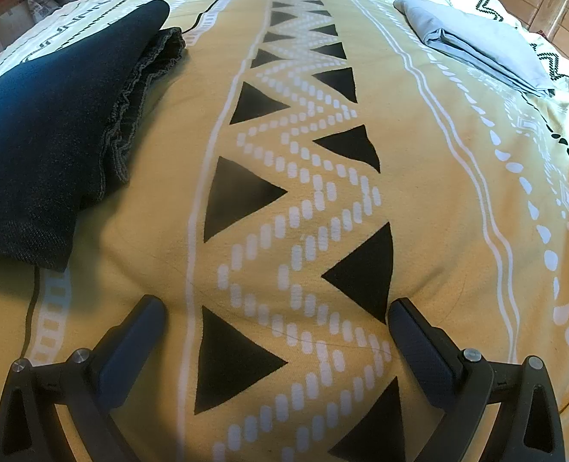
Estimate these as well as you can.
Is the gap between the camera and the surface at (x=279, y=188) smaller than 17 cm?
yes
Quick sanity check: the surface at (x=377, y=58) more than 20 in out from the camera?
no
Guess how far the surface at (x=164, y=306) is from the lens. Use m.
0.097 m
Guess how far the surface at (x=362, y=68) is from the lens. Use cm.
18.8 cm
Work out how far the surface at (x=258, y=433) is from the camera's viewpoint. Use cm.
7.9 cm
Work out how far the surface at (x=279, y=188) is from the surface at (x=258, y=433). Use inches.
4.3 in
